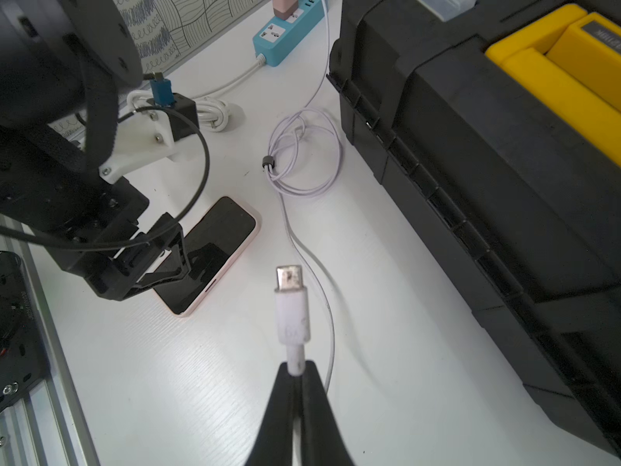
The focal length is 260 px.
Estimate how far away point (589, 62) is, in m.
0.17
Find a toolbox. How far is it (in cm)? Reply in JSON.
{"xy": [506, 109], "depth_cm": 16.2}
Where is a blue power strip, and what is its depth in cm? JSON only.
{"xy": [281, 34], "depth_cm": 45.1}
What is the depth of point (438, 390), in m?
0.27
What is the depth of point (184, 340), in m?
0.32
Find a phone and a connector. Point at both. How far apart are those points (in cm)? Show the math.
Phone: at (221, 235), depth ≈ 35.7 cm
Connector: at (291, 295), depth ≈ 7.8 cm
Gap in the image plane ≈ 9.9 cm
Depth gap = 35.7 - 7.8 = 27.9 cm
Total distance = sqrt(gap in the image plane^2 + depth gap^2) = sqrt(9.9^2 + 27.9^2) = 29.6 cm
